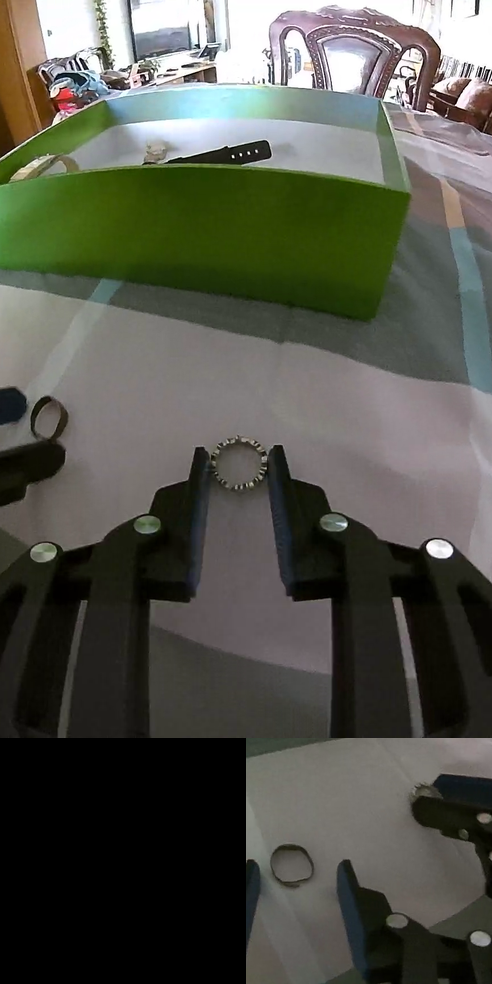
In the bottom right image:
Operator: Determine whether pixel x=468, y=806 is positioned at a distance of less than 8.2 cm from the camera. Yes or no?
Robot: no
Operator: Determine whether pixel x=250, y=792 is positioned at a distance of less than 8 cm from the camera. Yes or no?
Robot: no
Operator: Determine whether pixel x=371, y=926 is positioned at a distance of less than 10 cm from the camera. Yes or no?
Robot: yes
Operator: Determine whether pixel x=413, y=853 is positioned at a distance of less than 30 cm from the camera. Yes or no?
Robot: yes
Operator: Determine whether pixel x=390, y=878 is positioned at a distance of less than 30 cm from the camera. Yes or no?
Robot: yes
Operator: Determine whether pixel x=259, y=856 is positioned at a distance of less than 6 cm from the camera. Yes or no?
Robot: no
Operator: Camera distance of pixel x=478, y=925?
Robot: around 15.1 cm
